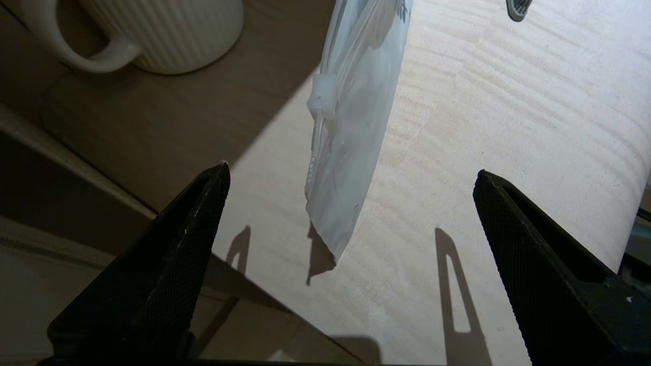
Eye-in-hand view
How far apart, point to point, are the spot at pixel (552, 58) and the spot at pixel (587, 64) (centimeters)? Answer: Roughly 2.1 centimeters.
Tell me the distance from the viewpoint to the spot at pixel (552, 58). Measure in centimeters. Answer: Roughly 21.6 centimeters.
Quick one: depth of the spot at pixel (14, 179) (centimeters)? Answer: Roughly 7.9 centimeters.
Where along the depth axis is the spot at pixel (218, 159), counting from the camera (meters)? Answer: Roughly 0.196 meters.
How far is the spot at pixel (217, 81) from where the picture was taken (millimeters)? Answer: Roughly 221 millimeters.
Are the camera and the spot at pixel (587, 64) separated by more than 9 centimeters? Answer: Yes.
